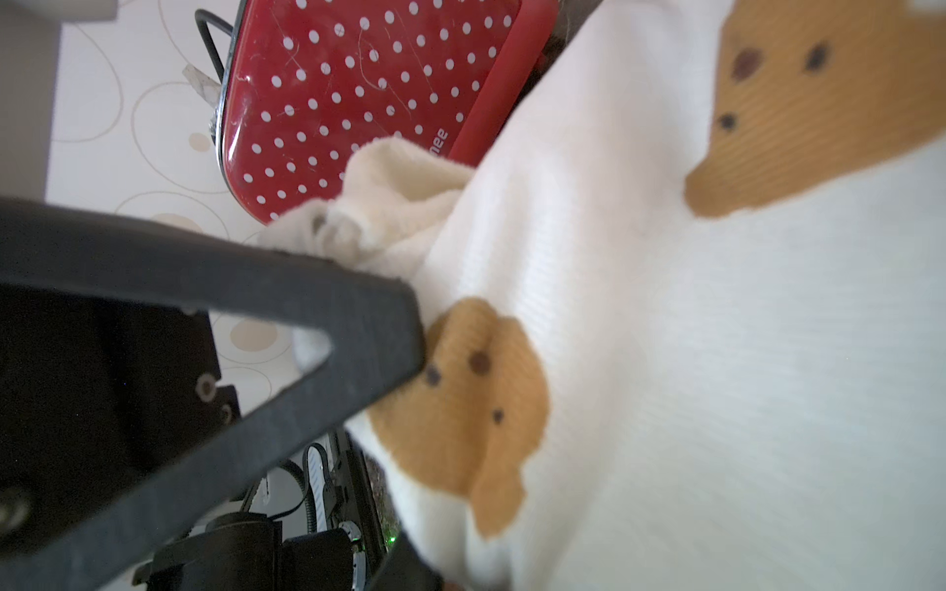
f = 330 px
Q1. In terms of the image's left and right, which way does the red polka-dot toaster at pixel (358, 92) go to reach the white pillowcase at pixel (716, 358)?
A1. Right.

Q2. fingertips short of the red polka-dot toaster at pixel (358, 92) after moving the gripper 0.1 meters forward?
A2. Yes.

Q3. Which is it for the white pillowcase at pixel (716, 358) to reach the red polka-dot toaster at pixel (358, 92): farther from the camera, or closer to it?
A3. Farther.

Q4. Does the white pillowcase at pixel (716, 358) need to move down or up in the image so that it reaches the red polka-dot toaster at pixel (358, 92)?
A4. Up.

